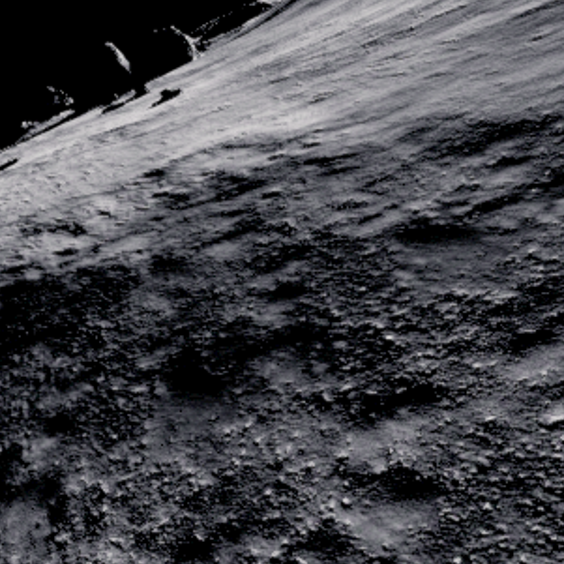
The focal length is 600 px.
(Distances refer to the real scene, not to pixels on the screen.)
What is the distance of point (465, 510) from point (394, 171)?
23.4 feet

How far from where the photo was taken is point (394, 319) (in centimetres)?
802

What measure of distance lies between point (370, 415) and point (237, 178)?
926cm

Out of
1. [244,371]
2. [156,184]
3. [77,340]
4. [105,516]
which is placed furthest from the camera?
[156,184]

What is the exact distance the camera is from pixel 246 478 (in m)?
7.06

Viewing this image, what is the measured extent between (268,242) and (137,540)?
18.7 ft

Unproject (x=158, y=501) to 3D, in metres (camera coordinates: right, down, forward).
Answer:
(-1.52, 2.55, 7.43)

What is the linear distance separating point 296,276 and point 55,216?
11696 mm

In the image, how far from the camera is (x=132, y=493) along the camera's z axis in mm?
7726

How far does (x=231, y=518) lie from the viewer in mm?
6735

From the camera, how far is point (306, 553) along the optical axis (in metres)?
5.98

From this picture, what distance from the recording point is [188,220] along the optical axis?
14.1m

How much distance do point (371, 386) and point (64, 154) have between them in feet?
88.3

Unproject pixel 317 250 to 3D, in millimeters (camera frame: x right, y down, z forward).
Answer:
(542, -591, 10194)

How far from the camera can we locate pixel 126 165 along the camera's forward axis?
20.9 m

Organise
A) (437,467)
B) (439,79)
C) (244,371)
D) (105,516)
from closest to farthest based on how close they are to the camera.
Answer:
1. (437,467)
2. (105,516)
3. (244,371)
4. (439,79)

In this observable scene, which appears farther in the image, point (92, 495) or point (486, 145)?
point (486, 145)

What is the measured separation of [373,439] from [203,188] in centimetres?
1019

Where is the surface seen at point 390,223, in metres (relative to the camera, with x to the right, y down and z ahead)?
(1.69, -0.99, 9.80)

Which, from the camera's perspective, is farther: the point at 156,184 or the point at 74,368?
the point at 156,184

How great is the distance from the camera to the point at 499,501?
5.49 metres

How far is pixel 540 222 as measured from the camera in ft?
26.8

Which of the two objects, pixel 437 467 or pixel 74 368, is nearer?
pixel 437 467
